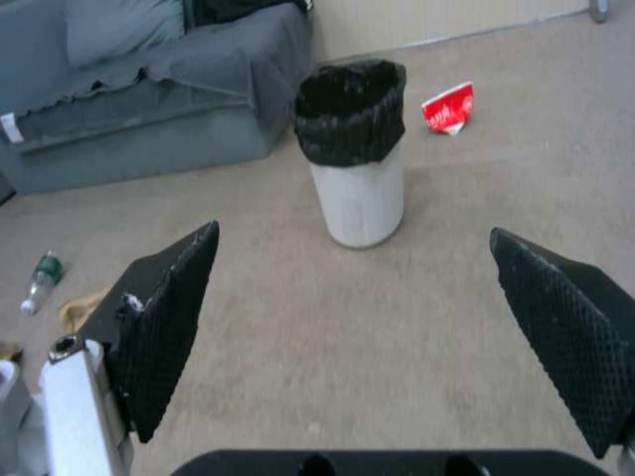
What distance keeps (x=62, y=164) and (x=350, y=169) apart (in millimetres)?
1460

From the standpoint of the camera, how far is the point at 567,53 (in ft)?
3.568

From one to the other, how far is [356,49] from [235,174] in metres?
0.849

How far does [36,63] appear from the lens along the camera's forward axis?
60.19 inches

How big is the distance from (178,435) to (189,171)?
87.9 centimetres

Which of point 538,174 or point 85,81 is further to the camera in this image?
point 85,81

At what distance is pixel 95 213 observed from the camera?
1.258m

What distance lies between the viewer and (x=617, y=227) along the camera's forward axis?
610mm

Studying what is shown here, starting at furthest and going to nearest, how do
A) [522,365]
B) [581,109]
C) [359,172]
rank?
[581,109]
[359,172]
[522,365]

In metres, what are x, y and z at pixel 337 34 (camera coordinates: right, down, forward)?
(0.093, -0.772, 1.595)

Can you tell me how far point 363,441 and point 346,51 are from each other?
1476 millimetres

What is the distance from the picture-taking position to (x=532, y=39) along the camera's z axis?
1228 millimetres

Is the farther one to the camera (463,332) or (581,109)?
(581,109)

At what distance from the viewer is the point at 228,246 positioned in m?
0.891

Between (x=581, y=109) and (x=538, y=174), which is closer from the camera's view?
(x=538, y=174)

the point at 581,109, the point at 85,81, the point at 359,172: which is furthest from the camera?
the point at 85,81

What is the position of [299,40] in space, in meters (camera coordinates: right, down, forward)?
(-0.075, -0.622, 1.327)

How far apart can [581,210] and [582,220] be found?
24mm

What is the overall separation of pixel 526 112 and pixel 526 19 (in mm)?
629

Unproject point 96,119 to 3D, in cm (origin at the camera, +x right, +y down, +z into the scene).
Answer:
(-85.4, -35.5, 123.0)

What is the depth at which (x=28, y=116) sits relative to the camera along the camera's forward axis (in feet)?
4.210

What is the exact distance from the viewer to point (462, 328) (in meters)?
0.561

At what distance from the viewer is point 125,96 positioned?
1.154 metres
